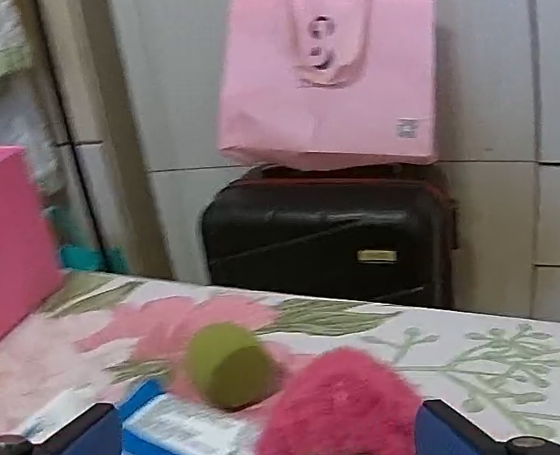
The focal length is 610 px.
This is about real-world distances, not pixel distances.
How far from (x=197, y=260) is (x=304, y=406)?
1.01 m

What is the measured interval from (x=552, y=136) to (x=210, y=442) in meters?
0.82

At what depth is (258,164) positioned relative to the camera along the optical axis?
0.94m

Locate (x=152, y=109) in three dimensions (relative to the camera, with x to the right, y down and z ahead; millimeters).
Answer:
(-227, -215, 1075)

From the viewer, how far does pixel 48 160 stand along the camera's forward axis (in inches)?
51.14

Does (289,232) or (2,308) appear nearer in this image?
(2,308)

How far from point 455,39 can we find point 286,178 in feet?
1.09

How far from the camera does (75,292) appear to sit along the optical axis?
1.379 ft

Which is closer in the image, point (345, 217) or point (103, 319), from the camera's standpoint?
point (103, 319)

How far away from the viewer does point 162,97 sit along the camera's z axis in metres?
1.06

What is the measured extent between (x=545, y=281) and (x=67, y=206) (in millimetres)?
1044

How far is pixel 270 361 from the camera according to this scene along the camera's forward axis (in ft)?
0.95

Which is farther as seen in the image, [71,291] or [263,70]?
[263,70]

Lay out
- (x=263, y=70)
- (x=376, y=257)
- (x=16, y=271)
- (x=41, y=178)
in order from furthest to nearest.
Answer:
(x=41, y=178)
(x=263, y=70)
(x=376, y=257)
(x=16, y=271)

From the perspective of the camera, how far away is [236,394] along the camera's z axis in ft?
0.93

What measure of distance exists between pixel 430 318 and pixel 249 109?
596 millimetres

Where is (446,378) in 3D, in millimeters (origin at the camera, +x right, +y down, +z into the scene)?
(83, 74, 289)

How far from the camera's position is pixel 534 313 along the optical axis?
1025 millimetres

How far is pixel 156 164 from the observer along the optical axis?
1126mm

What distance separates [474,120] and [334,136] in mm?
247

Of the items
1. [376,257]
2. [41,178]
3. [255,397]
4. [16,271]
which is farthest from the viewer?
[41,178]

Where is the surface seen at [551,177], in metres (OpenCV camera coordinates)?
(0.433, -0.086, 0.912)

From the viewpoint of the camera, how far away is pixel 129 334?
1.194 feet
